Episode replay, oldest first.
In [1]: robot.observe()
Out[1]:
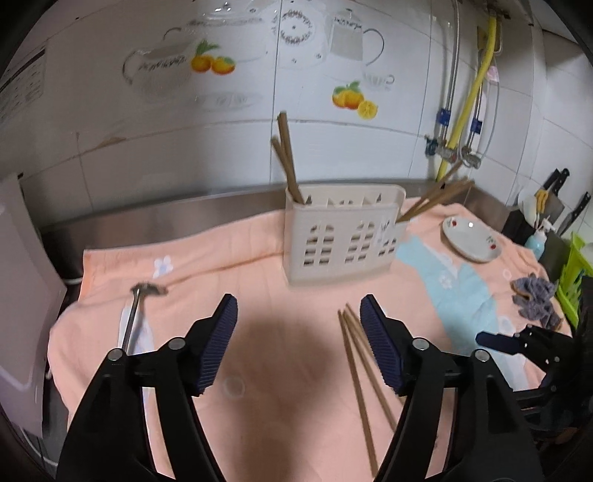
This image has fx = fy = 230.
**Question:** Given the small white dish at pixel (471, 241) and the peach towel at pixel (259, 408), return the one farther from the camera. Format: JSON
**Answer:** {"value": "small white dish"}

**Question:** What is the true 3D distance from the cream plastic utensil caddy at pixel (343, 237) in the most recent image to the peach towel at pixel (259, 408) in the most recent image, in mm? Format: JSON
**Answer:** {"value_mm": 231}

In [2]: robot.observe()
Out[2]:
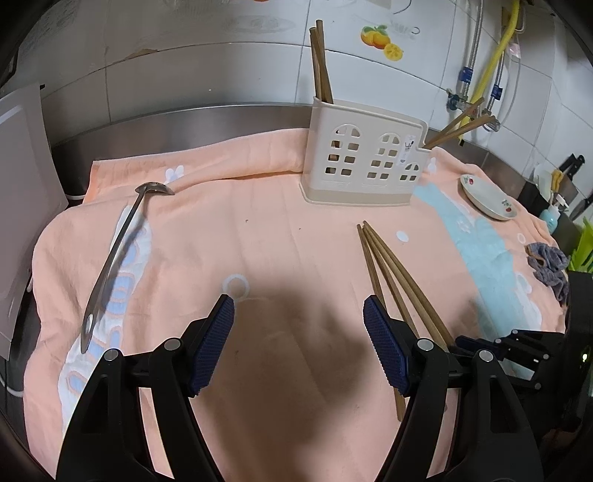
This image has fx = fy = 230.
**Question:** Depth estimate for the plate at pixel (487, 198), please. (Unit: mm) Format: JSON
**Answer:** {"value_mm": 441}

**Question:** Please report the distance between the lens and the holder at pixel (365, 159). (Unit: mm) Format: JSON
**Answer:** {"value_mm": 281}

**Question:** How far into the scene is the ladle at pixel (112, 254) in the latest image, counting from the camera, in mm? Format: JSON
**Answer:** {"value_mm": 184}

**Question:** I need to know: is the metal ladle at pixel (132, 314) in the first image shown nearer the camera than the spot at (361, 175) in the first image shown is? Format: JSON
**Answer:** {"value": true}

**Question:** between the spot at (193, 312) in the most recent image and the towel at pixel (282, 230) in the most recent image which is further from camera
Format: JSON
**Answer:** {"value": "towel at pixel (282, 230) in the most recent image"}

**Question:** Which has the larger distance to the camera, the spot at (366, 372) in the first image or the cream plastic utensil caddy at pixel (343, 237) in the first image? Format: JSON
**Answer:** {"value": "cream plastic utensil caddy at pixel (343, 237) in the first image"}

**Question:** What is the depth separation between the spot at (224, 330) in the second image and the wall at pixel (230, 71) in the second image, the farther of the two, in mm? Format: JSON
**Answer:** {"value_mm": 172}

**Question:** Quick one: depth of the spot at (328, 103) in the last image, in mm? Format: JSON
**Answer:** {"value_mm": 227}

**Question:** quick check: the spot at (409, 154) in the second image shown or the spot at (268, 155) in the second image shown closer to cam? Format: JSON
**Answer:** {"value": "spot at (409, 154) in the second image shown"}

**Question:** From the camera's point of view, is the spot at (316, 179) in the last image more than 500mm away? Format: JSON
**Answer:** {"value": false}

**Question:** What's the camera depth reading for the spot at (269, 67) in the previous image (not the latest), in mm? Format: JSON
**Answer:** {"value_mm": 263}

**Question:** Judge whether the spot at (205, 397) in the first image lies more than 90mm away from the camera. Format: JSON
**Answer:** {"value": true}

